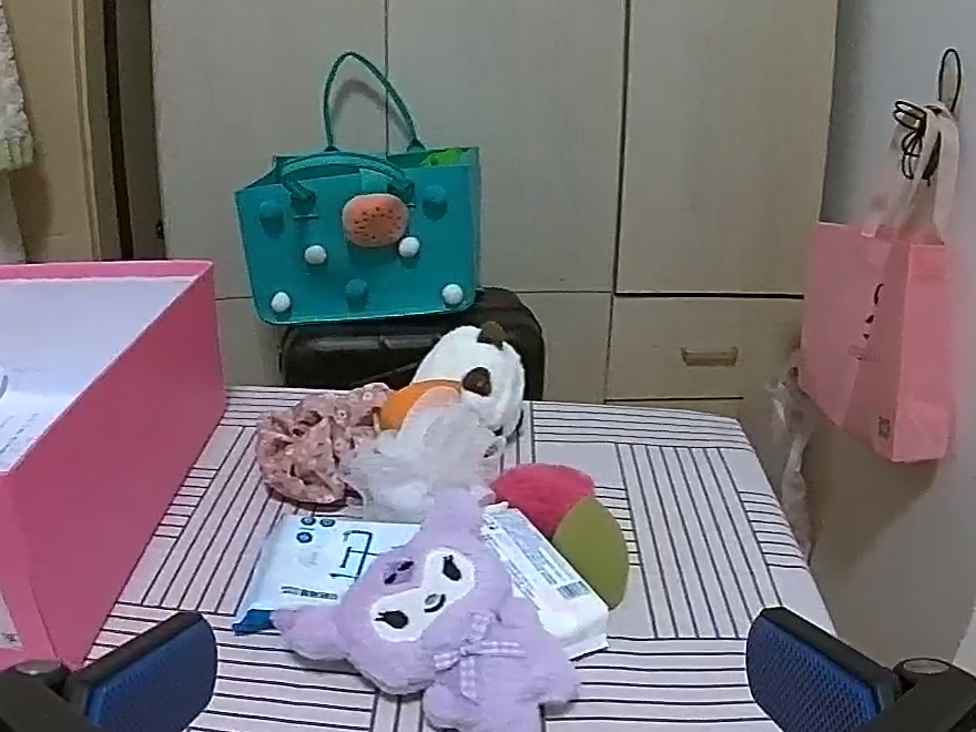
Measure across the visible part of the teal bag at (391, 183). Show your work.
True size: about 31.2 cm
Edges: (236, 194), (479, 177)
Apparent size = sqrt((479 - 236)^2 + (194 - 177)^2) = 244 px
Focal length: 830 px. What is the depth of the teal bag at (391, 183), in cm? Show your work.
Depth = focal length * true size / apparent size = 830 * 31.2 / 244 = 106.1 cm
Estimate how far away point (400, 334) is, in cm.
108.8
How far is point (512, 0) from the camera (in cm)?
108.5
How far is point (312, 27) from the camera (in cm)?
108.1
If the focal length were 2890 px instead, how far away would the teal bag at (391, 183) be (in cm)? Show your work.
Depth = focal length * true size / apparent size = 2890 * 31.2 / 244 = 369.5 cm
